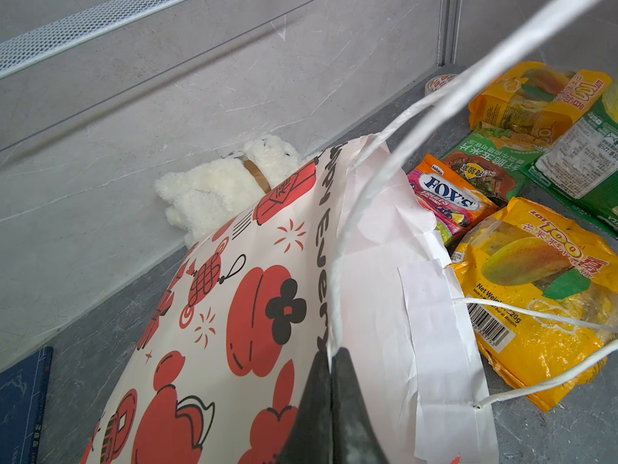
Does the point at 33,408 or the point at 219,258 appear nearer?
the point at 219,258

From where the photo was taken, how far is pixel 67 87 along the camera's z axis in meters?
0.339

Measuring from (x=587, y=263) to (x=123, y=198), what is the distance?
0.605 meters

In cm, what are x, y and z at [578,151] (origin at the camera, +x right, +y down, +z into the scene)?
(27.4, -7.6, 23.4)

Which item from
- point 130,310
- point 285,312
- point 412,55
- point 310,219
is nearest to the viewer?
point 285,312

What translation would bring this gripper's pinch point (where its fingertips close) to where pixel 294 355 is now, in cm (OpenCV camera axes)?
(-1.4, 0.3, 1.9)

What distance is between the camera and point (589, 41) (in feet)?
1.422

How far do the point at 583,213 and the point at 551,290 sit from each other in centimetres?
12.3

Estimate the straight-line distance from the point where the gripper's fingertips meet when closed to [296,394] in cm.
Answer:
2.0

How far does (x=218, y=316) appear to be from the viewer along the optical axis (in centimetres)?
17.2

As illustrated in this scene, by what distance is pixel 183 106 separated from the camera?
16.16 inches

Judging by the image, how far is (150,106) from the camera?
390mm

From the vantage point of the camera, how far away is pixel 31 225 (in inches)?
15.44

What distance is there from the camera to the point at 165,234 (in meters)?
0.491

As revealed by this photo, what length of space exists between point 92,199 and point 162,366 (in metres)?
0.339

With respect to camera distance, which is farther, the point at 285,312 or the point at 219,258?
the point at 219,258

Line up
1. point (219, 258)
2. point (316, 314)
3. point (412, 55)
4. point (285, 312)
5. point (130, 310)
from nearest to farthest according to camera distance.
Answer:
point (316, 314) → point (285, 312) → point (219, 258) → point (130, 310) → point (412, 55)

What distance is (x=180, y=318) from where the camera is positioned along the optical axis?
7.88 inches

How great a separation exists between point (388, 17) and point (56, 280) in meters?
0.748

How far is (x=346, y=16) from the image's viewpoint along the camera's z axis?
0.470 m

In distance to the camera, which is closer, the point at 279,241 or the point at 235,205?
the point at 279,241

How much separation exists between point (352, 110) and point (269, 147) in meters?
0.267

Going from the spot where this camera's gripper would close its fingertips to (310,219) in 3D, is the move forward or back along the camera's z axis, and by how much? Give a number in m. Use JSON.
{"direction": "forward", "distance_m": 0.058}

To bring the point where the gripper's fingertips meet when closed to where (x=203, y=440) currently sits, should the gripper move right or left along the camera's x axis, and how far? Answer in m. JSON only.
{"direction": "left", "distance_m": 0.058}

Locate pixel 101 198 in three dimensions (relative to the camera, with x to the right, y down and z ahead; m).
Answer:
(-0.308, -0.048, 0.418)

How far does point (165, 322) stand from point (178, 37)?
0.357 m

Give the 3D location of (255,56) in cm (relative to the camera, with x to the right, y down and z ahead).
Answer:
(-8.5, -27.2, 42.6)
